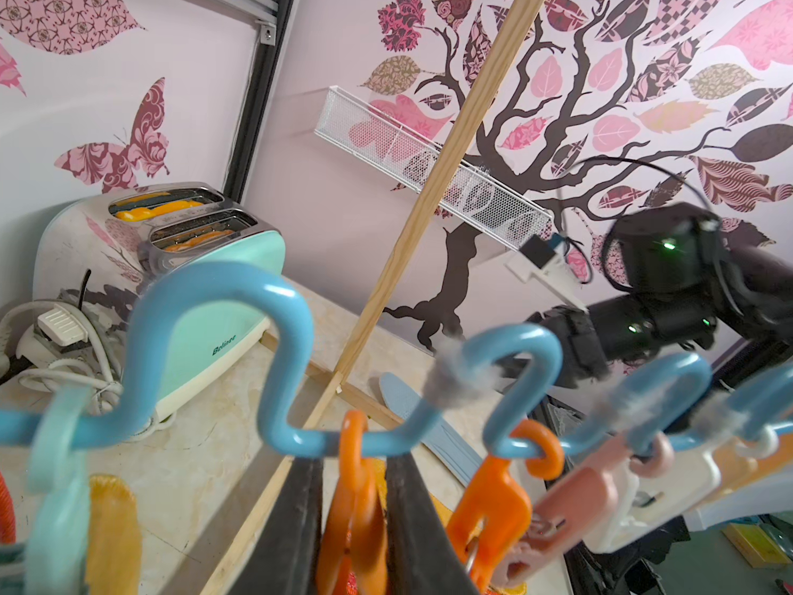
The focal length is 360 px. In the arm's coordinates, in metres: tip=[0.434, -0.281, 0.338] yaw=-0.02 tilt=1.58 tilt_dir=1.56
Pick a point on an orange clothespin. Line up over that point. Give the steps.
Orange clothespin: at (352, 550)
Going straight down, the gripper lands at: (347, 466)
Error right in the image ≈ -0.001 m
Error up in the image ≈ -0.021 m
Image right, in the arm's axes = (cos(yaw), sin(yaw)) = (cos(-0.02), sin(-0.02)) = (1.000, -0.020)
Image up, in the arm's axes = (-sin(yaw), cos(yaw)) = (0.020, 1.000)
Move = error right × image right + error up × image up = -0.001 × (1.000, -0.020) + (-0.021) × (0.020, 1.000) = (-0.001, -0.021) m
New position = tip + move = (0.434, -0.281) + (-0.001, -0.021) = (0.433, -0.302) m
Distance to move = √((-0.001)² + (-0.021)²) = 0.021 m
Already lined up (within 0.02 m)? 0.021 ≥ 0.02, so no
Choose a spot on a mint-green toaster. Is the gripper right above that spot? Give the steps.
Mint-green toaster: at (128, 234)
Going straight down, the gripper lands at: (347, 466)
Error right in the image ≈ -0.196 m
Error up in the image ≈ 0.278 m
Image right, in the arm's axes = (cos(yaw), sin(yaw)) = (cos(-0.02), sin(-0.02)) = (1.000, -0.020)
Image up, in the arm's axes = (-sin(yaw), cos(yaw)) = (0.020, 1.000)
Move = error right × image right + error up × image up = -0.196 × (1.000, -0.020) + 0.278 × (0.020, 1.000) = (-0.190, 0.282) m
New position = tip + move = (0.434, -0.281) + (-0.190, 0.282) = (0.244, 0.001) m
Distance to move = √((-0.190)² + 0.282²) = 0.340 m
Lined up (within 0.02 m)? 0.340 ≥ 0.02, so no
